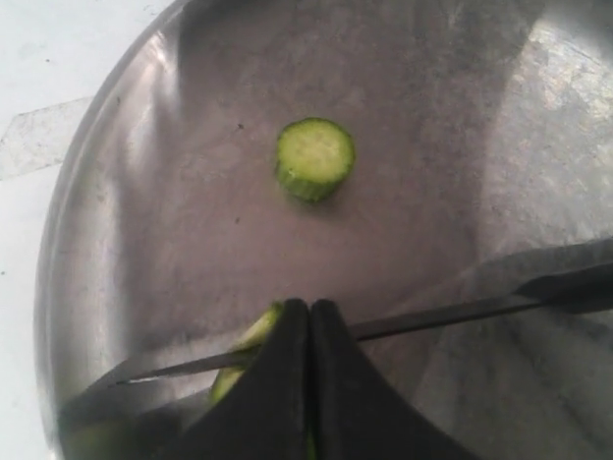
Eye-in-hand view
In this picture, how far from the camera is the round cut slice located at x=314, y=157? 15 centimetres
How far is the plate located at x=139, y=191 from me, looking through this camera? 15 centimetres
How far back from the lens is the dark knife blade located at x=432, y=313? 15 centimetres
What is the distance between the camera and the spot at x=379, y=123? 17 centimetres
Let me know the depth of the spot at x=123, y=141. 15 centimetres
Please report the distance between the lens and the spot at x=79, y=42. 16 centimetres
